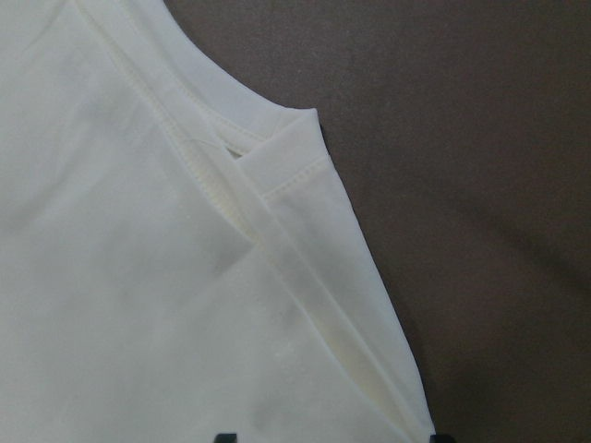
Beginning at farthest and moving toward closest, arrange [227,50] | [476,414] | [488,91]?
[227,50]
[488,91]
[476,414]

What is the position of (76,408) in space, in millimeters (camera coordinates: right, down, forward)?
(-95, 81, 183)

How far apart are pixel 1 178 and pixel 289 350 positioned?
16.9 centimetres

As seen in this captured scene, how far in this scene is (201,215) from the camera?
0.608ft

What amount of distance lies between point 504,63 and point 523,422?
0.440 feet

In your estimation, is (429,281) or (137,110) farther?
(137,110)

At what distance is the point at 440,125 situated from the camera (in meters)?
0.171

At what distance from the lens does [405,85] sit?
17.7cm

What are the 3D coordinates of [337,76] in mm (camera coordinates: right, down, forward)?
(18, -62, 185)

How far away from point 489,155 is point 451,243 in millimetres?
37

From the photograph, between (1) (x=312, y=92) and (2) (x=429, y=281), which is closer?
(2) (x=429, y=281)

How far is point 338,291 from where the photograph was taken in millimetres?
166

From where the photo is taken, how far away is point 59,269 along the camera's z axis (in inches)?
7.76

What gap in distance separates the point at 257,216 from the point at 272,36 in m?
0.084

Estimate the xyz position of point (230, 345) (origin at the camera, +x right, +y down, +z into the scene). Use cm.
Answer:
(-2.7, 5.1, 17.2)

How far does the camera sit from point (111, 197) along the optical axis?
19.8cm

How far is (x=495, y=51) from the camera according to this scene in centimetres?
17.2

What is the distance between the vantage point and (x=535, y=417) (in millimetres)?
145

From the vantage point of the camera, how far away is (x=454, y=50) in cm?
17.5

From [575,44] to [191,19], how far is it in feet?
0.550

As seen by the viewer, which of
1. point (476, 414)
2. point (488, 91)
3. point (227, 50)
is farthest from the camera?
point (227, 50)

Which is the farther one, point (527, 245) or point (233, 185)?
point (233, 185)

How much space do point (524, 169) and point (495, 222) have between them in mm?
23
